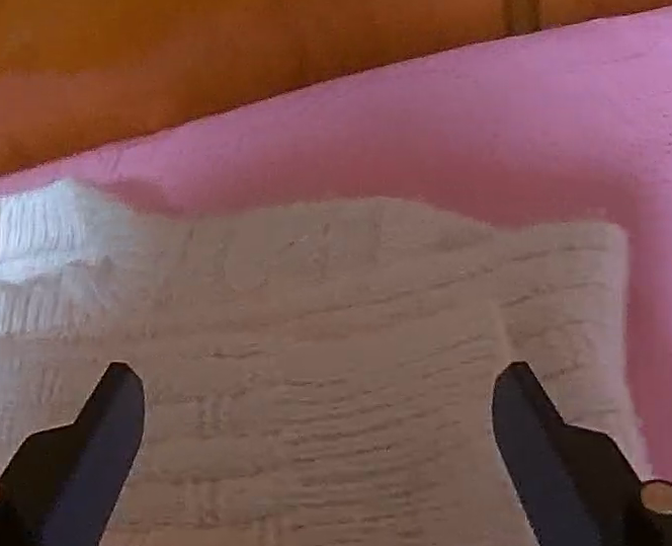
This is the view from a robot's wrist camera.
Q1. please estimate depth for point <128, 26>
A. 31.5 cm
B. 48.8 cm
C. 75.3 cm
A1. A

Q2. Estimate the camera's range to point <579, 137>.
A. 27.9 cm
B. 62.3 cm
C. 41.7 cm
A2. A

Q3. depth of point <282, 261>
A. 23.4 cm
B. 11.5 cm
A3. A

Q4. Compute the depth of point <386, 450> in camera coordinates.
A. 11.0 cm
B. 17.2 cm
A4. B

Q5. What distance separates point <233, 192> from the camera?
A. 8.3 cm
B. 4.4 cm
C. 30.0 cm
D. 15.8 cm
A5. C

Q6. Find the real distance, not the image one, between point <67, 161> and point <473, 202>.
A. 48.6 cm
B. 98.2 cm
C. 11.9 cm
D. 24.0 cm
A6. D

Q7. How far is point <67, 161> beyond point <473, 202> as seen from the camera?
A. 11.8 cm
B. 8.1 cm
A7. B

